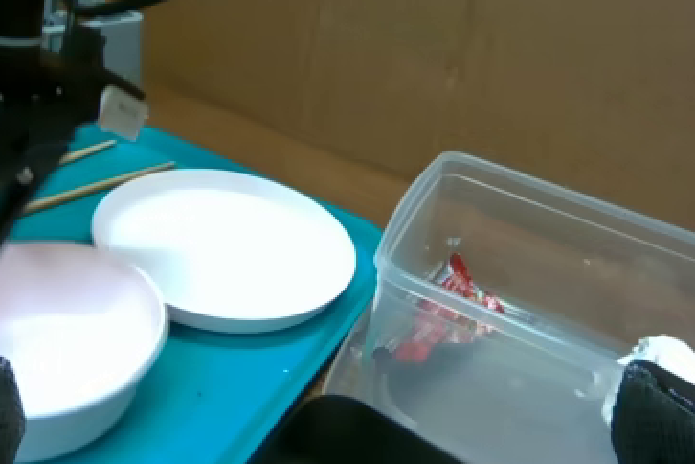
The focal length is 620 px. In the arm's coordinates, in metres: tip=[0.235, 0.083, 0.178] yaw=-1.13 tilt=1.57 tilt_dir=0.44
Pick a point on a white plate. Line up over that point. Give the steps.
White plate: pixel (240, 250)
Spot straight below the gripper: below the picture
Gap right in the picture ~ -0.015 m
Gap up in the picture ~ 0.315 m
Picture right, in the arm's axes = (cos(yaw), sin(yaw)) = (cos(-1.13), sin(-1.13)) = (0.427, -0.904)
Picture up, in the arm's axes = (-sin(yaw), cos(yaw)) = (0.904, 0.427)
Move = gap right * picture right + gap up * picture up = -0.015 * (0.427, -0.904) + 0.315 * (0.904, 0.427) = (0.278, 0.148) m
Goal = tip + move = (0.235, 0.083) + (0.278, 0.148) = (0.513, 0.231) m
Distance to move = sqrt(0.278**2 + 0.148**2) = 0.315 m
Already lined up (within 0.02 m)? 0.315 >= 0.02, so no
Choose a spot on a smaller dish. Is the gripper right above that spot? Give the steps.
Smaller dish: pixel (62, 311)
Spot straight below the gripper: below the picture
Gap right in the picture ~ -0.099 m
Gap up in the picture ~ 0.188 m
Picture right, in the arm's axes = (cos(yaw), sin(yaw)) = (cos(-1.13), sin(-1.13)) = (0.427, -0.904)
Picture up, in the arm's axes = (-sin(yaw), cos(yaw)) = (0.904, 0.427)
Move = gap right * picture right + gap up * picture up = -0.099 * (0.427, -0.904) + 0.188 * (0.904, 0.427) = (0.128, 0.170) m
Goal = tip + move = (0.235, 0.083) + (0.128, 0.170) = (0.363, 0.253) m
Distance to move = sqrt(0.128**2 + 0.170**2) = 0.213 m
Lined up (within 0.02 m)? 0.213 >= 0.02, so no
